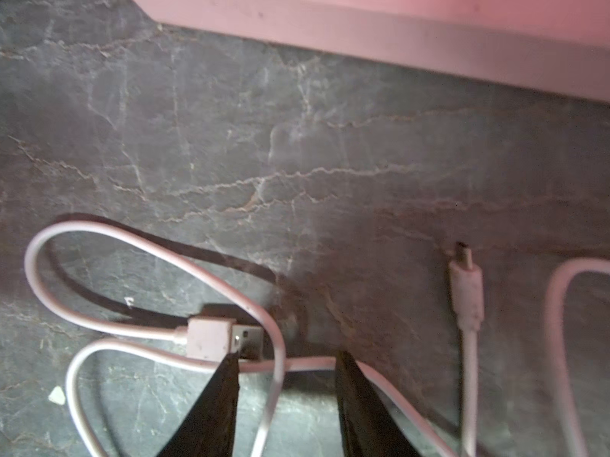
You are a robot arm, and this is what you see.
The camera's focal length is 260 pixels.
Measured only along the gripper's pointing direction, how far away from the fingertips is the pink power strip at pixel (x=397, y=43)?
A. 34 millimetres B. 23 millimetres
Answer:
A. 34 millimetres
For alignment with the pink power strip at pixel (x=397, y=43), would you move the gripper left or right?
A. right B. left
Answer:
A. right
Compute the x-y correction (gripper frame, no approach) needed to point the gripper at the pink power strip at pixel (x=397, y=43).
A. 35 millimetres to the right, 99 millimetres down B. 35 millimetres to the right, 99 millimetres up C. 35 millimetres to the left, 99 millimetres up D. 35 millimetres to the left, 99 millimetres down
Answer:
B. 35 millimetres to the right, 99 millimetres up
